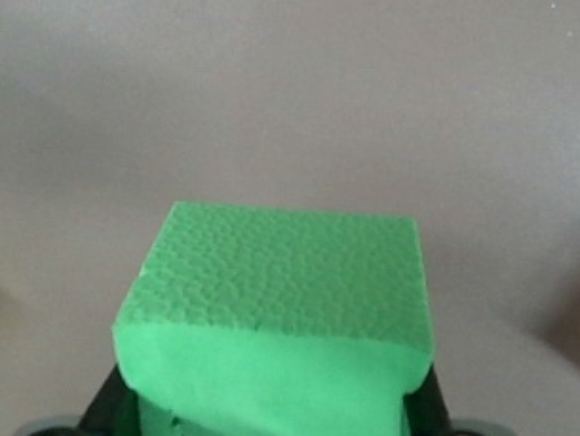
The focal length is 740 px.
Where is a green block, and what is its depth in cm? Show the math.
Location: (274, 339)
Endpoints: (137, 391), (411, 391)
Size in pixels = 411 - 137 = 274 px
True size ≈ 5.1 cm
Distance from the camera = focal length · true size / size in pixels = 740 · 5.1 / 274 = 13.8 cm
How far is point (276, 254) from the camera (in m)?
0.155
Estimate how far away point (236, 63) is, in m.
0.328
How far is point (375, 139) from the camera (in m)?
0.334
